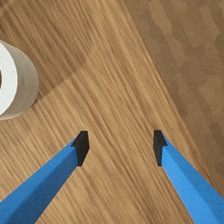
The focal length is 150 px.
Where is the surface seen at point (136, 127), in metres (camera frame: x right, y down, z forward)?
(0.039, 0.025, 0.235)

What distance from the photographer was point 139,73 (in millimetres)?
227

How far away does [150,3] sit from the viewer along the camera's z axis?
0.795 m

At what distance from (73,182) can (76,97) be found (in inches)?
5.37

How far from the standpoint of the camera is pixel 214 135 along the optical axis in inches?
32.92

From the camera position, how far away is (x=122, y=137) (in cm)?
23.7

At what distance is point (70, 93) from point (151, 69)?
13.0 centimetres

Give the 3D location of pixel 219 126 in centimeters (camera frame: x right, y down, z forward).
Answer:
(64.4, 8.9, 83.0)

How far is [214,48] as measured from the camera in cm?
79.6

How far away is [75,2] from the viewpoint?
22.4 centimetres

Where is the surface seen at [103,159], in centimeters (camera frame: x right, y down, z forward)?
(-1.2, 7.6, 24.1)

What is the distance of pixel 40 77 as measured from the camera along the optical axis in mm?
235

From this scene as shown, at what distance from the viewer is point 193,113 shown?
832mm

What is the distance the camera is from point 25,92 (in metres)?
0.208
